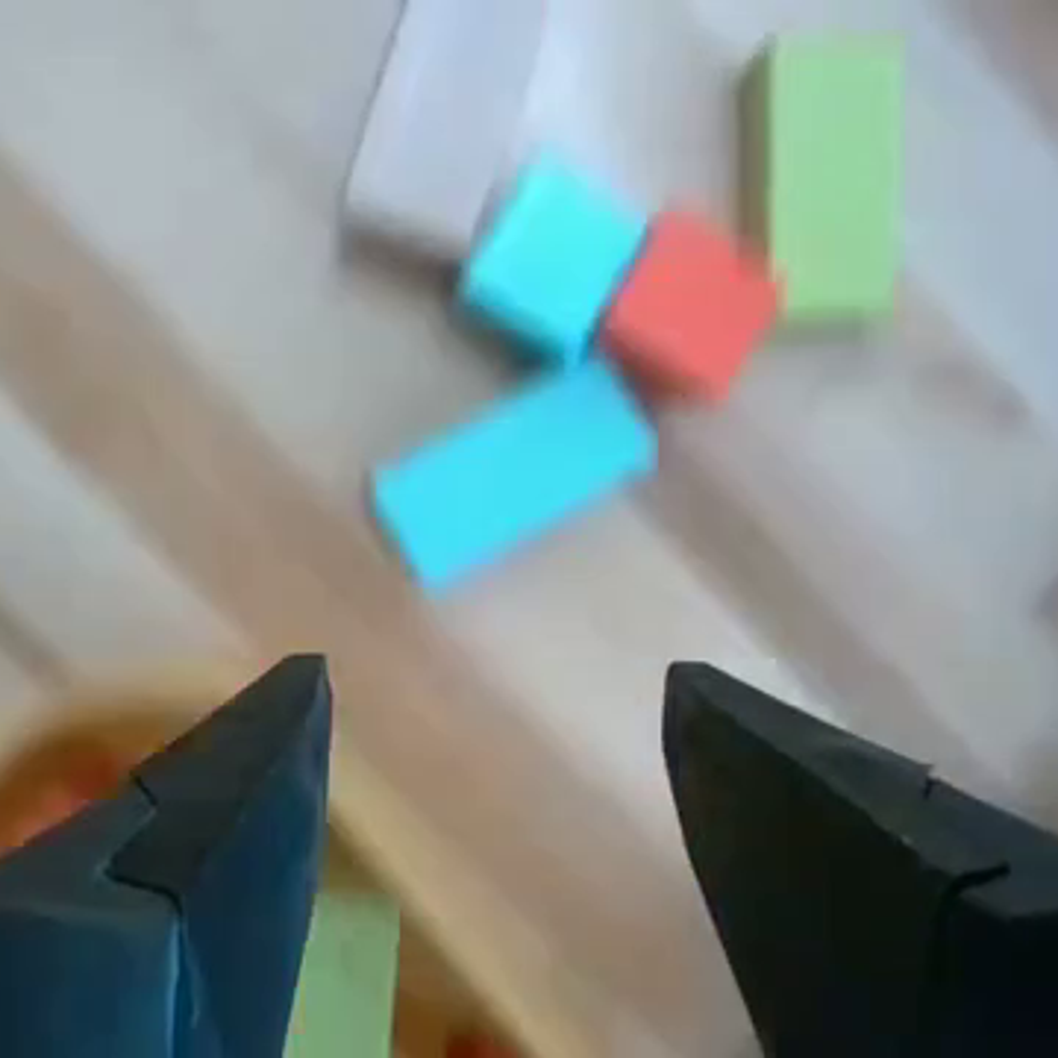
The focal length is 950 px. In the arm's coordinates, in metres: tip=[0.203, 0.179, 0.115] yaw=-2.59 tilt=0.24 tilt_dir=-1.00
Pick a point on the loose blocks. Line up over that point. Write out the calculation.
Loose blocks: pixel (553, 265)
Where the gripper would land: (462, 564)
Offset right in the picture ≈ 0.017 m
Offset up in the picture ≈ 0.064 m
Picture right, in the arm's axes = (cos(yaw), sin(yaw)) = (cos(-2.59), sin(-2.59)) = (-0.852, -0.524)
Picture up, in the arm's axes = (-sin(yaw), cos(yaw)) = (0.524, -0.852)
Move = offset right * picture right + offset up * picture up = 0.017 * (-0.852, -0.524) + 0.064 * (0.524, -0.852) = (0.019, -0.063) m
New position = tip + move = (0.203, 0.179) + (0.019, -0.063) = (0.222, 0.116) m
Length of the move = sqrt(0.019^2 + (-0.063)^2) = 0.066 m
Lined up to begin with (within 0.02 m)? 0.066 >= 0.02, so no
